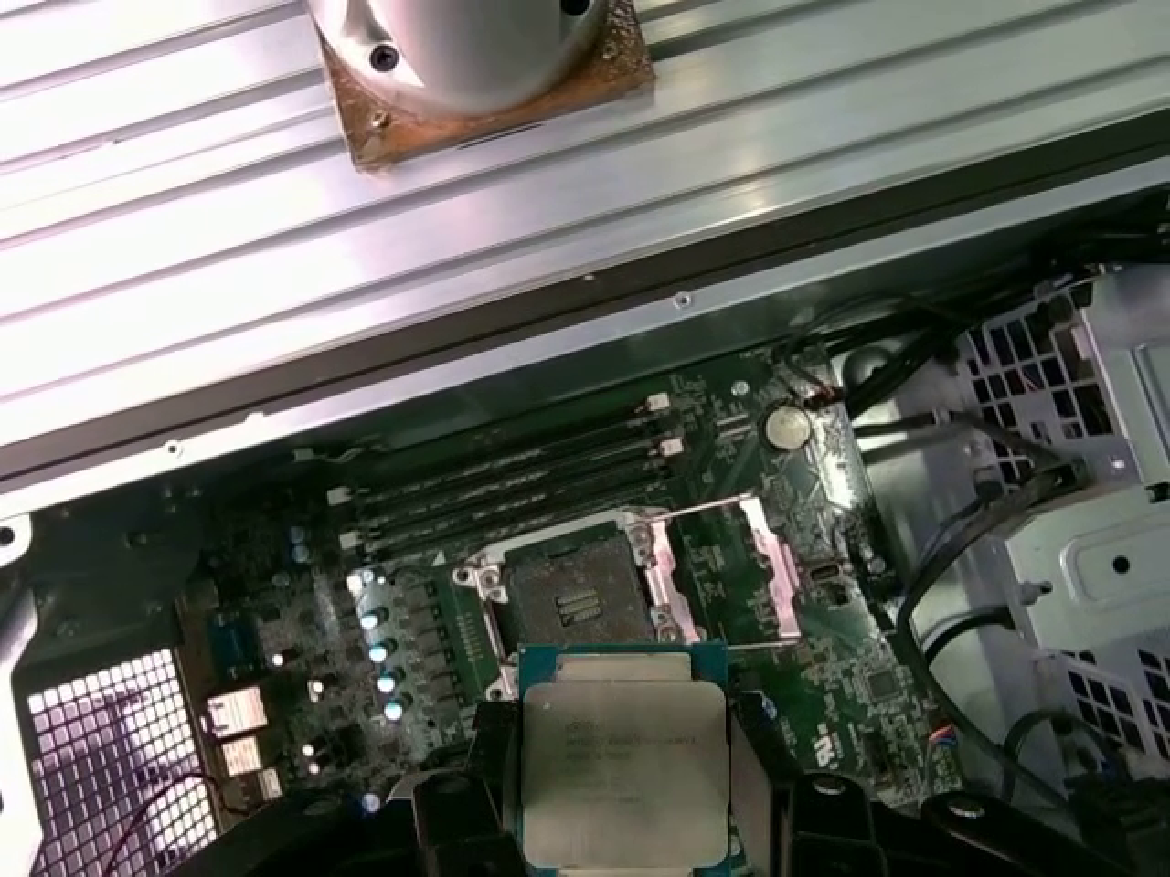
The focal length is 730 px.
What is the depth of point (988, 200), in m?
0.186
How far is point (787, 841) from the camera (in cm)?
10.2
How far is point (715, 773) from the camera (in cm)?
15.0
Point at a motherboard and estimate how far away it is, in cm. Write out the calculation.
Pixel: (688, 503)
Endpoints: (264, 699), (889, 564)
Apparent span = sqrt((889 - 264)^2 + (699 - 564)^2) = 639 px
Physical span ≈ 28.4 cm
Distance from the camera = focal length * physical span / apparent span = 730 * 28.4 / 639 = 32.4 cm
